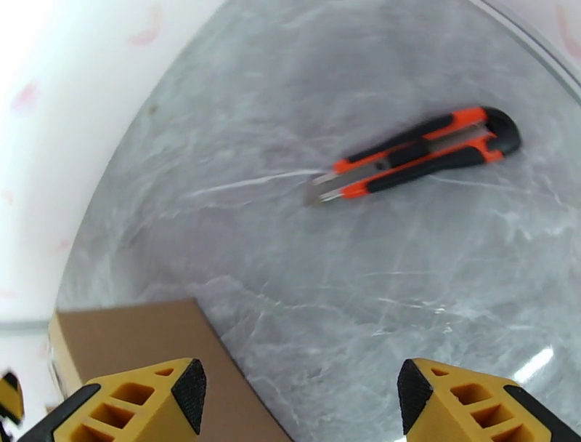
Which side of the red utility knife at (475, 135) do I nudge, left or right, so it ends up farther from the middle of the image?
left
Which half of the picture (right or left) would you mask so that the red utility knife at (475, 135) stays visible?
left
